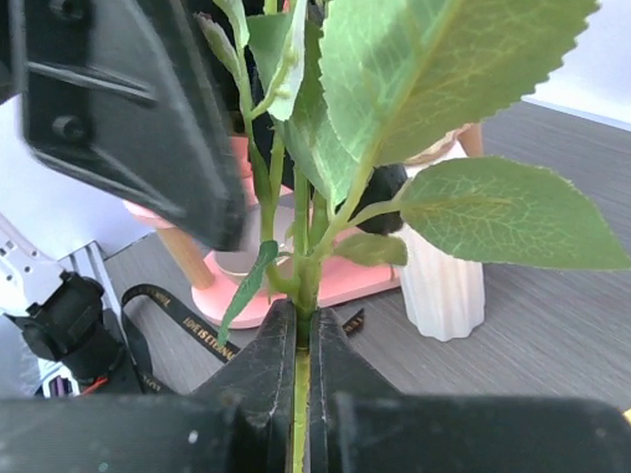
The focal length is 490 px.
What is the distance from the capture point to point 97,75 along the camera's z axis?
0.415 feet

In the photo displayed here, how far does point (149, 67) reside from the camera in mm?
108

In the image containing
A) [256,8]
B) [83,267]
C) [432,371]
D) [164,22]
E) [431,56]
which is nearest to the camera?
[431,56]

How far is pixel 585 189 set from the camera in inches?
23.89

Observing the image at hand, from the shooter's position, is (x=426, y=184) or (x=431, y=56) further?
(x=426, y=184)

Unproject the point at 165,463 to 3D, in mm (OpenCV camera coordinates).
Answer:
(-10, 15, 31)

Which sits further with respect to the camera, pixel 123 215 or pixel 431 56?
pixel 123 215

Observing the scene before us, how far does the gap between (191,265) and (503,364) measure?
1.219ft

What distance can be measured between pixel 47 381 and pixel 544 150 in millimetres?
744

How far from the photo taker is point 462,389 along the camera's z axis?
454 millimetres

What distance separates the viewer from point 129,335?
63.8cm

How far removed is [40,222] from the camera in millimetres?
800

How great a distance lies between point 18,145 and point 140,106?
2.466ft

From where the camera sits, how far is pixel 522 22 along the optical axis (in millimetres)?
77

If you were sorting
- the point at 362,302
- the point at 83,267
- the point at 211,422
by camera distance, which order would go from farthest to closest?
the point at 83,267
the point at 362,302
the point at 211,422

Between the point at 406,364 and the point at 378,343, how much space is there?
0.139 feet

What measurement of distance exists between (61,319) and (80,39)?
472 millimetres

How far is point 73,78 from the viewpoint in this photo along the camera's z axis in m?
0.128

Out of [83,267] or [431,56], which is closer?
[431,56]

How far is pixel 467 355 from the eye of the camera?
0.478 metres

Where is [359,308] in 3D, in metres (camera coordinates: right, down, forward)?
(0.051, 0.084, 0.564)

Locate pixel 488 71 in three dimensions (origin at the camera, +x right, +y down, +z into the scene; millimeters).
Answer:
(30, -28, 85)

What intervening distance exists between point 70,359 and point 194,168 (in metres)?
0.549
